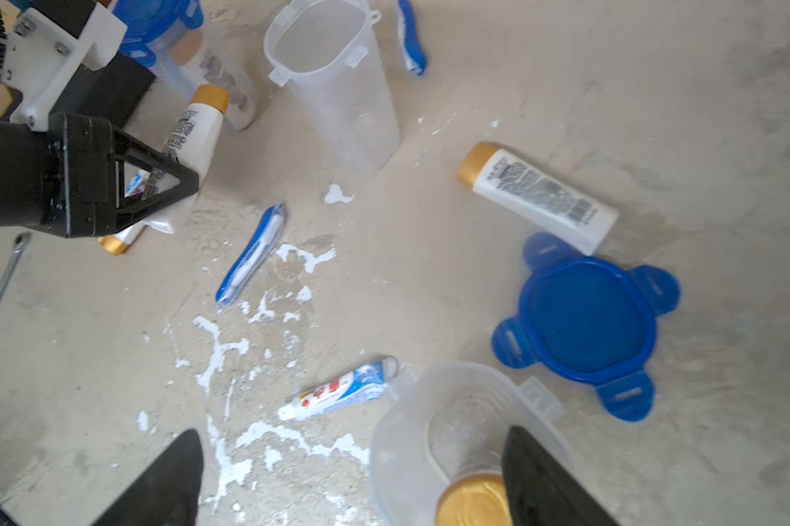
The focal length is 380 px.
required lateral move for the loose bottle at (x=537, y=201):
Right.
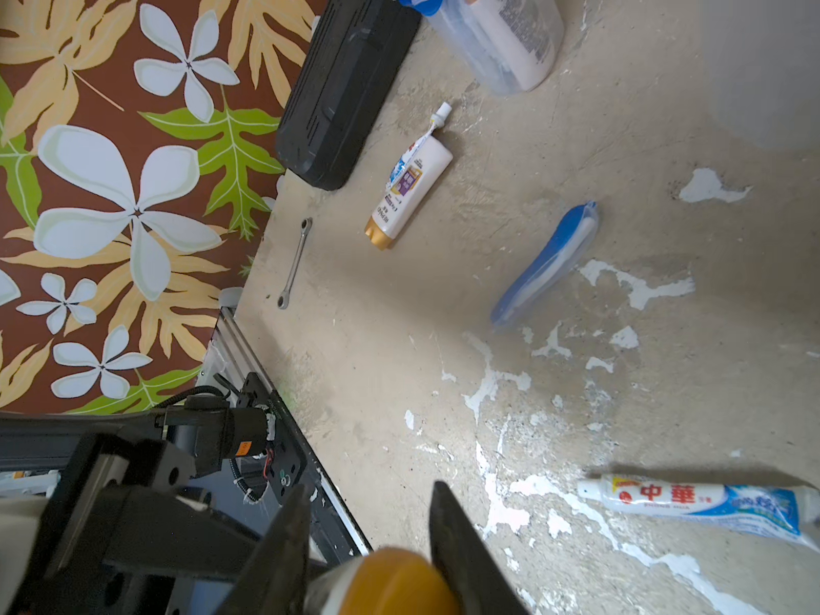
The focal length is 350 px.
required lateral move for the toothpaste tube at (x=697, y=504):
Right.
